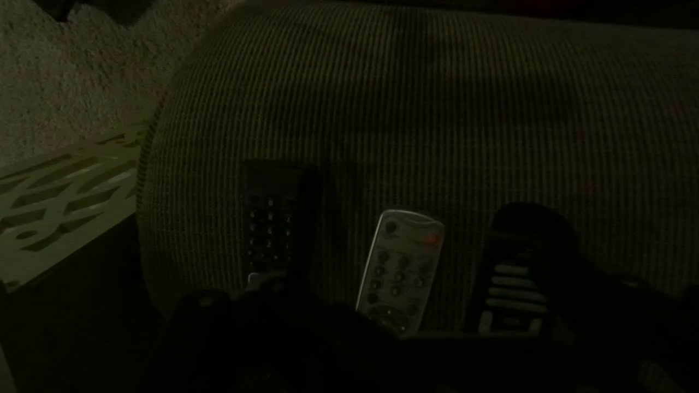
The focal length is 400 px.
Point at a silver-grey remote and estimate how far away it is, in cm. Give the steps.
Location: (404, 267)
Endpoints: (366, 261), (433, 280)
Size in pixels = √((433 − 366)² + (280 − 261)²) = 70 px
True size ≈ 4.6 cm
Depth = focal length × true size / size in pixels = 400 × 4.6 / 70 = 26.3 cm
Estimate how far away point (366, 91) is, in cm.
30.1
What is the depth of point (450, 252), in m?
0.276
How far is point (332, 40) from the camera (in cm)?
33.3
